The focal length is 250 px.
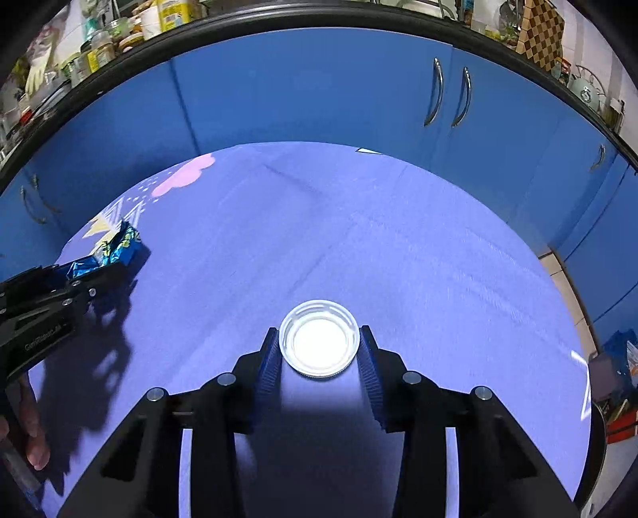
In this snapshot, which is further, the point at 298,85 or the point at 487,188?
the point at 487,188

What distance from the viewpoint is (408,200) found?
0.193 meters

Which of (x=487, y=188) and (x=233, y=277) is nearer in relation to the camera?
(x=233, y=277)

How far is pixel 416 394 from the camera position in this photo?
6.4 cm

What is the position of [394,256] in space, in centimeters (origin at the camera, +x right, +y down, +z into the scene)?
(5.2, -1.0, 16.1)

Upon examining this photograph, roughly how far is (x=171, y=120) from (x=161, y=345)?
0.935 feet

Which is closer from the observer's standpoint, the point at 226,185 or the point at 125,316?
the point at 125,316

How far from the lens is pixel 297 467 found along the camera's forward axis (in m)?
0.092

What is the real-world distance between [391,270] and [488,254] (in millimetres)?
88

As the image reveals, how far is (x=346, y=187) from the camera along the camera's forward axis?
0.668 feet

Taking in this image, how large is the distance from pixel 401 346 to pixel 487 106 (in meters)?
0.425

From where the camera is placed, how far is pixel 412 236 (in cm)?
17.1

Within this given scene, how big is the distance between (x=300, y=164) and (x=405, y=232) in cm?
12.5

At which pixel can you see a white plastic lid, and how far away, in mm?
[319,343], 115 mm

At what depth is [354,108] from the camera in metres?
0.274

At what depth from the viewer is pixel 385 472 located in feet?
0.288

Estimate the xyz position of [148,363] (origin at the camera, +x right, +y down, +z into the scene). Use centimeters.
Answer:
(-10.8, 5.9, 12.0)

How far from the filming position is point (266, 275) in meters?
0.155
